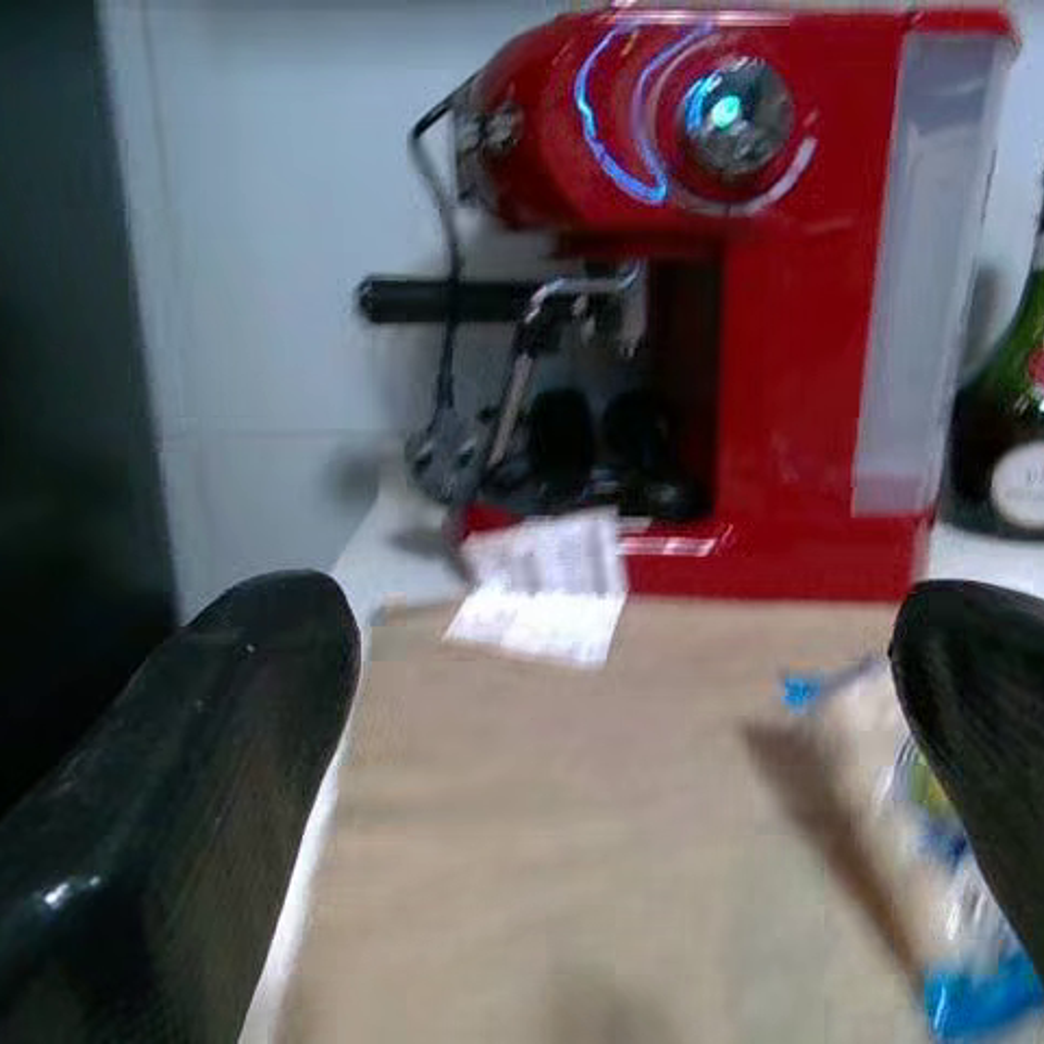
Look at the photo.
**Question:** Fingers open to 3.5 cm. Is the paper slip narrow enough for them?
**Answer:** no

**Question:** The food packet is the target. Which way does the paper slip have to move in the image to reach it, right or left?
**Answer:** right

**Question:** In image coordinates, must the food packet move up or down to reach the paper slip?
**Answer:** up

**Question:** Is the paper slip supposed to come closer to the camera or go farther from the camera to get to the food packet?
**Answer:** closer

